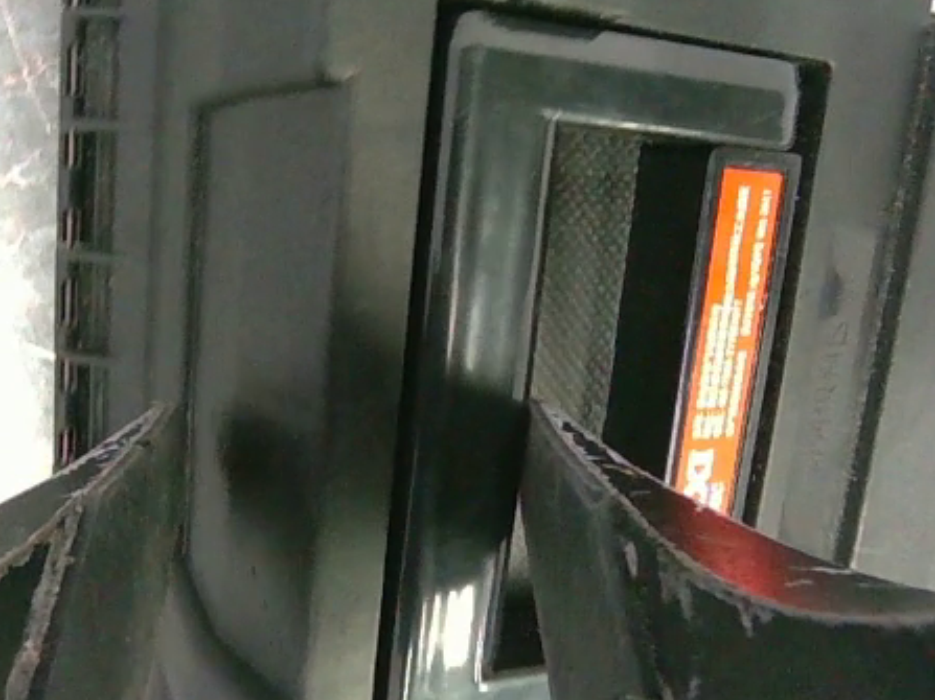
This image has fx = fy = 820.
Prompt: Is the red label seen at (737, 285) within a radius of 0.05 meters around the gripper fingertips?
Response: nope

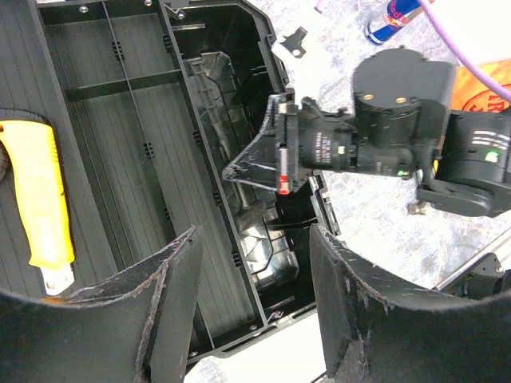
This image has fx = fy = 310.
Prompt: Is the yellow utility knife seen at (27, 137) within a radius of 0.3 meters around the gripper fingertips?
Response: yep

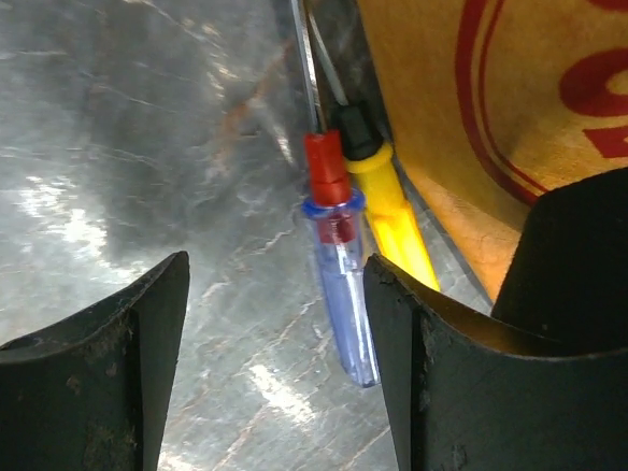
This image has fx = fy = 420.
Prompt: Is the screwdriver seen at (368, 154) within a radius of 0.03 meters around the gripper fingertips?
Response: nope

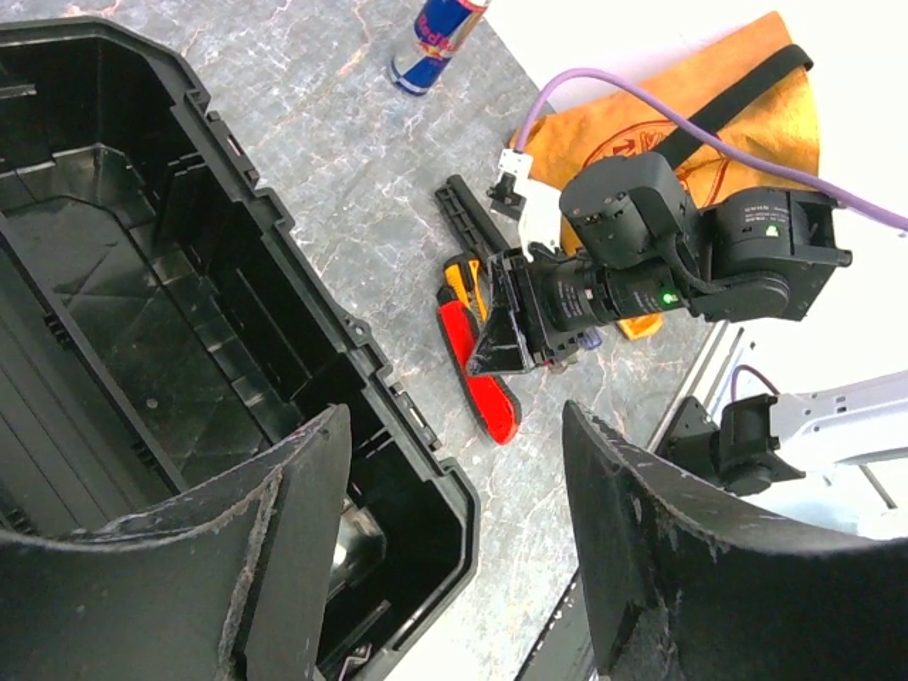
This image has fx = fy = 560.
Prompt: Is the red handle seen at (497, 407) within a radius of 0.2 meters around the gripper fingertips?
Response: nope

